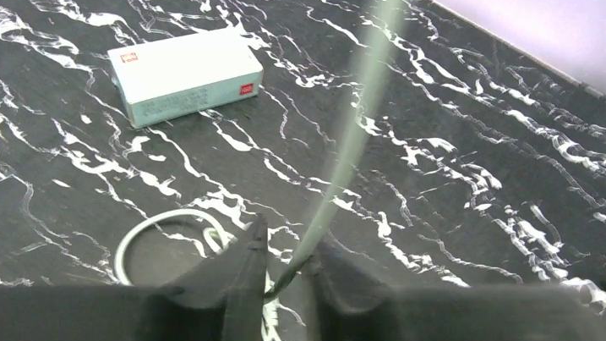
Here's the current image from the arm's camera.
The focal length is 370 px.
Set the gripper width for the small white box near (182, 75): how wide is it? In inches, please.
2.5 inches.

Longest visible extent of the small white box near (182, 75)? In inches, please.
4.4 inches.

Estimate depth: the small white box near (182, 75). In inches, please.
11.5 inches.

